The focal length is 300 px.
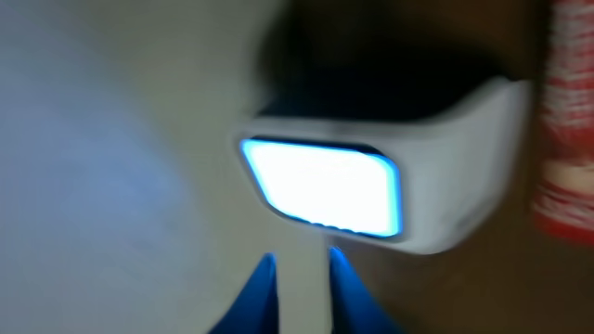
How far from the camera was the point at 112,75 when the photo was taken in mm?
140

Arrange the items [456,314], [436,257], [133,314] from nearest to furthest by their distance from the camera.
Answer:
[133,314], [436,257], [456,314]

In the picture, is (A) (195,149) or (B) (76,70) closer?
(B) (76,70)

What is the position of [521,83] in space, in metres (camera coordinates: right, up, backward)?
(0.098, 0.035, -0.129)

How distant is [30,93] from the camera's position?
0.122m

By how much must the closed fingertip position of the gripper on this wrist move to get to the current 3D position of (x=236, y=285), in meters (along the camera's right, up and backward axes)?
(-0.060, -0.089, -0.217)

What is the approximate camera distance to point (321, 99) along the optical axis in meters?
0.148

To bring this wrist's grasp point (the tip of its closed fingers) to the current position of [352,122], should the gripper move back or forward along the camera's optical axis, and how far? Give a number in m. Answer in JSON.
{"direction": "forward", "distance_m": 0.027}

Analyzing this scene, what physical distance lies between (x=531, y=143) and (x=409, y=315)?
32.0cm

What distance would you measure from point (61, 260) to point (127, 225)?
0.118ft

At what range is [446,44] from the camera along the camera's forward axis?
0.461ft

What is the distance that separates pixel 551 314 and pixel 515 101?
0.546 feet

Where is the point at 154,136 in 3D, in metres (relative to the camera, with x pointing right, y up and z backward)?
(-0.079, 0.016, -0.170)

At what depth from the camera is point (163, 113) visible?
16.8 cm

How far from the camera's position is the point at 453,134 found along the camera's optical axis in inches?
4.52

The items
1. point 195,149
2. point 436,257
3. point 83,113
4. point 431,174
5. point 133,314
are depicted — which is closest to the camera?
point 431,174

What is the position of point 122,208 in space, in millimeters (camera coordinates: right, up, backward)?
(-102, -25, -177)

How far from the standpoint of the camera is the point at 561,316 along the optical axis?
198 millimetres

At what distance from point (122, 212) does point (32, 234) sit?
0.136ft

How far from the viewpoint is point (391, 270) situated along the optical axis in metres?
0.338

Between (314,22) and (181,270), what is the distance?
0.685ft

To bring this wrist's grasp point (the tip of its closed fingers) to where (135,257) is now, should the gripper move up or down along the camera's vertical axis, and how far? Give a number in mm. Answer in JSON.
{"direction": "down", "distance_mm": 27}

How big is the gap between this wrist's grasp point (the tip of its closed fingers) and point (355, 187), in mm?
57

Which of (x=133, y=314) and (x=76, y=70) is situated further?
(x=133, y=314)

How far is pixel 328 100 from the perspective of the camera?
0.476 ft

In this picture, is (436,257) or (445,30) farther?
(436,257)

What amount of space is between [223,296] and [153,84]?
229mm
